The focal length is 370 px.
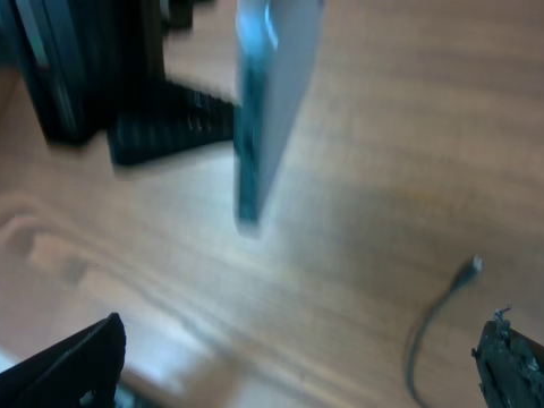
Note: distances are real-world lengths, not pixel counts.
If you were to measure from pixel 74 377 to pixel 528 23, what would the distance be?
22.05 inches

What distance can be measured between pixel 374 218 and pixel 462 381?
0.654 ft

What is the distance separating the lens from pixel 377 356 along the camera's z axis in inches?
16.02

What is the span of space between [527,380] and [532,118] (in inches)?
17.09

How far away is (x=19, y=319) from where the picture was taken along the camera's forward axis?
61.3cm

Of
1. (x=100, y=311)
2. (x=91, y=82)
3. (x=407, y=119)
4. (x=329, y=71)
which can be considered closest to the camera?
(x=91, y=82)

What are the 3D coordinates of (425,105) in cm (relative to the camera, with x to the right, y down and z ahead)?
(19.5, -12.4, 44.9)

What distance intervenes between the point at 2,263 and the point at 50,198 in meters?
0.136

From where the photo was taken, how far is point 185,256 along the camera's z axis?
527mm

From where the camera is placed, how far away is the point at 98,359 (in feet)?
0.283

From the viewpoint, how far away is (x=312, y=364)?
1.417 feet

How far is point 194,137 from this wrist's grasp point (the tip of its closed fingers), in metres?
0.103

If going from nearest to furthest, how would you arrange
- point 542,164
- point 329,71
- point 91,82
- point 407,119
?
point 91,82 < point 542,164 < point 407,119 < point 329,71

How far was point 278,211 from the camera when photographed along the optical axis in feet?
1.610

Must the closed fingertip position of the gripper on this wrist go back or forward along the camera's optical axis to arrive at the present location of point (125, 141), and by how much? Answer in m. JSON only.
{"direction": "forward", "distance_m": 0.065}

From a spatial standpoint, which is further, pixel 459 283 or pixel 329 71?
pixel 329 71

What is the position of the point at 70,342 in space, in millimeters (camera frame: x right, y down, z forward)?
(-42, 29, 80)

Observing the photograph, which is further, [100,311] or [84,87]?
[100,311]

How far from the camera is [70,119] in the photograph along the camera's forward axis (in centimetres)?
15.8

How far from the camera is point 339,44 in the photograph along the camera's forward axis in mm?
513

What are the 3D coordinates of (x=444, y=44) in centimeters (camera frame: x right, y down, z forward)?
(22.5, -20.7, 45.7)

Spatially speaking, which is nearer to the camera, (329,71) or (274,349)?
(274,349)

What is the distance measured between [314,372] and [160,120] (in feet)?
1.190

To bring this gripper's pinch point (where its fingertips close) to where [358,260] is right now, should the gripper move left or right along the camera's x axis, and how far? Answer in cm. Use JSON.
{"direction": "right", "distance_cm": 9.8}

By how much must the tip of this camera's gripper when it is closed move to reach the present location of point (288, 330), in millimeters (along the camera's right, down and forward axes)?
(14, 120, 356)

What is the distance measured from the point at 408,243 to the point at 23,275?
0.609 meters

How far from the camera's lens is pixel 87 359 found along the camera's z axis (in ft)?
0.270
